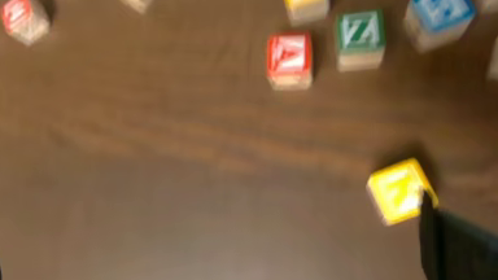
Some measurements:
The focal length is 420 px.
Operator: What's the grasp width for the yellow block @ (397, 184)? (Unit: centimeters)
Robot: 3.3 cm.
